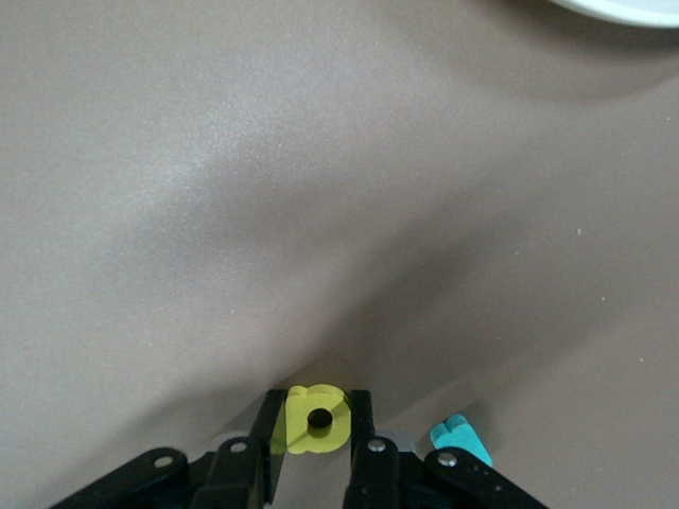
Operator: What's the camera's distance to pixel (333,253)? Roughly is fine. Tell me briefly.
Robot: Approximately 15 cm.
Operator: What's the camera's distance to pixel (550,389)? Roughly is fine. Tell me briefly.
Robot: Approximately 17 cm.
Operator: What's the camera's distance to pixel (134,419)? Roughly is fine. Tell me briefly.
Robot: Approximately 15 cm.
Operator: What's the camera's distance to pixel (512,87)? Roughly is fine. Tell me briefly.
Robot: Approximately 15 cm.
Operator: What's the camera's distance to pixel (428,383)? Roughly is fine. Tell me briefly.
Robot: Approximately 16 cm.
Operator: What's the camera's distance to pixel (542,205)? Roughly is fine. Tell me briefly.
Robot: Approximately 16 cm.
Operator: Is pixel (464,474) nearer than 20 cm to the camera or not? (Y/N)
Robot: Y
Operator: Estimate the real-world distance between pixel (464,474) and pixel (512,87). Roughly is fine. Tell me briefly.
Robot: The distance is about 13 cm.
